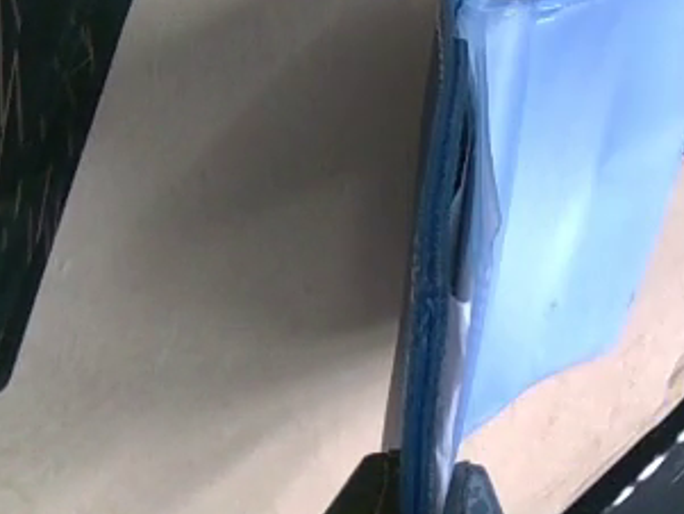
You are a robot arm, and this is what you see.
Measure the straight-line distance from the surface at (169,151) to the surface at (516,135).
0.061 meters

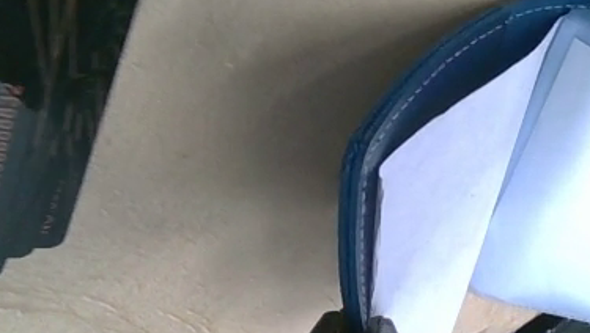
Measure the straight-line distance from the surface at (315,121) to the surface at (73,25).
0.058 meters

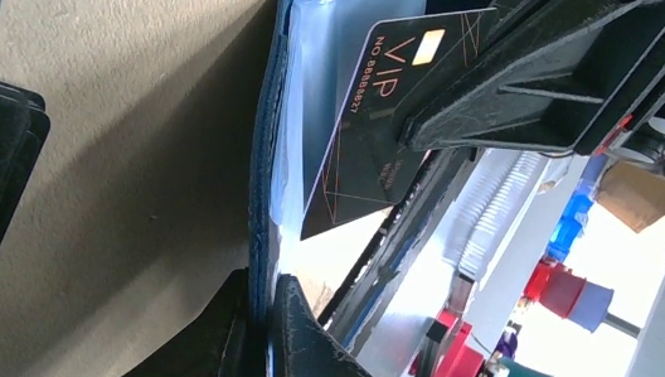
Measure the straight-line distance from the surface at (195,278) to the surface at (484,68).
0.114 meters

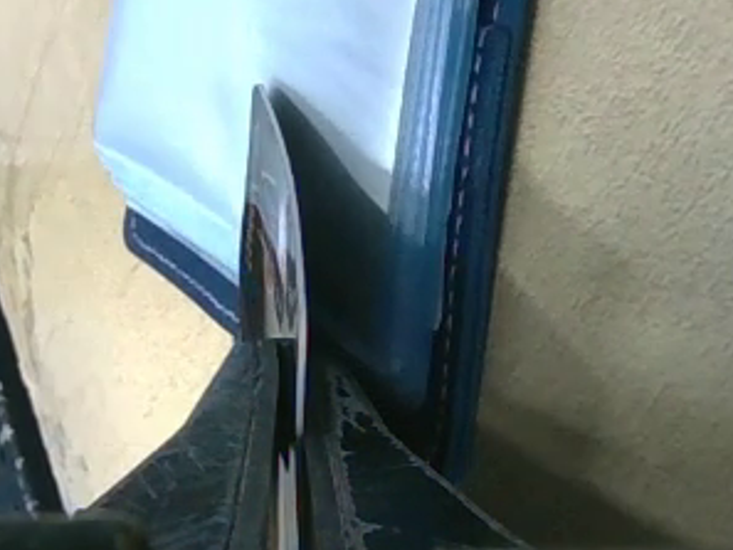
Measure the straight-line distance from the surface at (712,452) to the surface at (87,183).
0.185 meters

